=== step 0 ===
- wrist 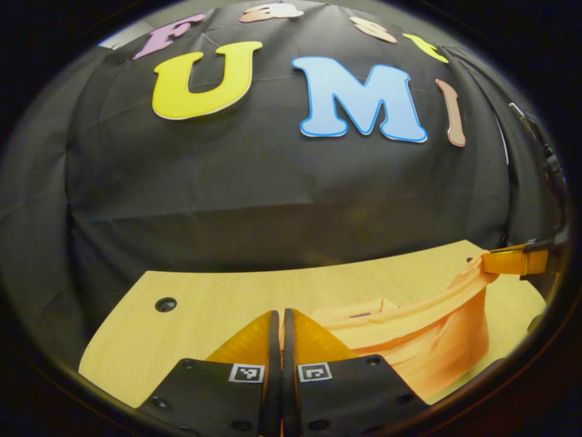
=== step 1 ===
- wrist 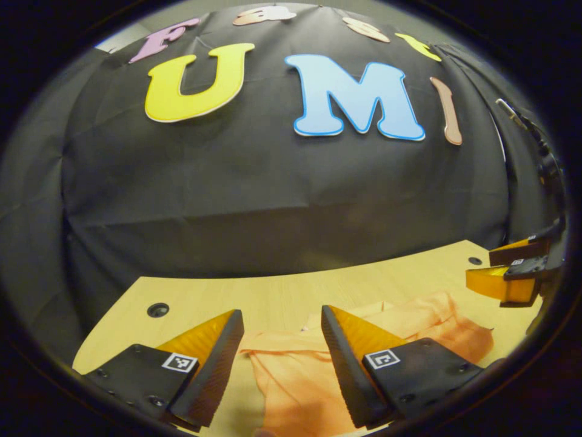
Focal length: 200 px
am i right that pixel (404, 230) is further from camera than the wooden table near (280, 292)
Yes
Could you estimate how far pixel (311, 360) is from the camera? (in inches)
8.6 inches
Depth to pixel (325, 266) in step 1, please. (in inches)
19.5 inches
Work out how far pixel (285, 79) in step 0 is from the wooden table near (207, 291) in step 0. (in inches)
26.1 inches
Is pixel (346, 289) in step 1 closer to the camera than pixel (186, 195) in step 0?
Yes
